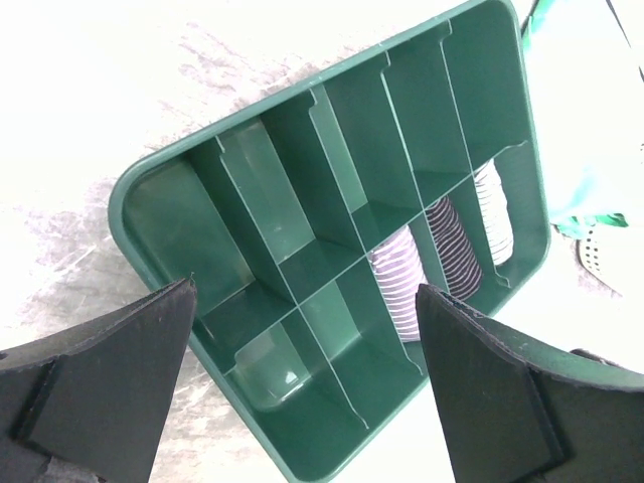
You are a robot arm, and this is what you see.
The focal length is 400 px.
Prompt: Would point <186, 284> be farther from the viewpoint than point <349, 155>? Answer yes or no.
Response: No.

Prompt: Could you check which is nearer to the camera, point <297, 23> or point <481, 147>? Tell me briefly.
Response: Point <297, 23> is closer to the camera.

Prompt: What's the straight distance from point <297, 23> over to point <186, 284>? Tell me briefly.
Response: Straight line: 23 cm.

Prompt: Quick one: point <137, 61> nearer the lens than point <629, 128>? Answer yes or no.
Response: Yes.

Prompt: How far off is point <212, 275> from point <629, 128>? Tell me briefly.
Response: Around 56 cm, point to point.

